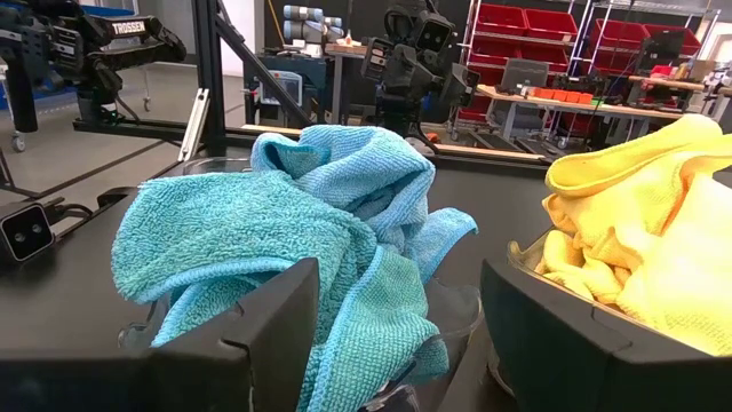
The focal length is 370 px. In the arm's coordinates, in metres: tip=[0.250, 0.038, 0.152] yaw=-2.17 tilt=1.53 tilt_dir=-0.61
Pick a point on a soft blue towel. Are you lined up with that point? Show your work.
Soft blue towel: at (355, 165)
Spot straight below the gripper: below the image
Error right in the image ≈ -0.017 m
Error up in the image ≈ 0.119 m
Image right, in the arm's axes = (cos(yaw), sin(yaw)) = (cos(-2.17), sin(-2.17)) = (-0.564, -0.826)
Image up, in the arm's axes = (-sin(yaw), cos(yaw)) = (0.826, -0.564)
Move = error right × image right + error up × image up = -0.017 × (-0.564, -0.826) + 0.119 × (0.826, -0.564) = (0.108, -0.053) m
New position = tip + move = (0.250, 0.038) + (0.108, -0.053) = (0.358, -0.015) m
Distance to move = √(0.108² + (-0.053)²) = 0.120 m
Lined up (within 0.02 m)? 0.120 ≥ 0.02, so no
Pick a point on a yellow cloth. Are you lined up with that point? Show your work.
Yellow cloth: at (638, 205)
Spot straight below the gripper: below the image
Error right in the image ≈ 0.188 m
Error up in the image ≈ 0.152 m
Image right, in the arm's axes = (cos(yaw), sin(yaw)) = (cos(-2.17), sin(-2.17)) = (-0.564, -0.826)
Image up, in the arm's axes = (-sin(yaw), cos(yaw)) = (0.826, -0.564)
Move = error right × image right + error up × image up = 0.188 × (-0.564, -0.826) + 0.152 × (0.826, -0.564) = (0.020, -0.241) m
New position = tip + move = (0.250, 0.038) + (0.020, -0.241) = (0.270, -0.203) m
Distance to move = √(0.020² + (-0.241)²) = 0.242 m
Lined up (within 0.02 m)? 0.242 ≥ 0.02, so no
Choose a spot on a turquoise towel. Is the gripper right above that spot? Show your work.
Turquoise towel: at (220, 228)
Spot straight below the gripper: below the image
Error right in the image ≈ -0.085 m
Error up in the image ≈ 0.082 m
Image right, in the arm's axes = (cos(yaw), sin(yaw)) = (cos(-2.17), sin(-2.17)) = (-0.564, -0.826)
Image up, in the arm's axes = (-sin(yaw), cos(yaw)) = (0.826, -0.564)
Move = error right × image right + error up × image up = -0.085 × (-0.564, -0.826) + 0.082 × (0.826, -0.564) = (0.116, 0.024) m
New position = tip + move = (0.250, 0.038) + (0.116, 0.024) = (0.366, 0.062) m
Distance to move = √(0.116² + 0.024²) = 0.118 m
Lined up (within 0.02 m)? 0.118 ≥ 0.02, so no
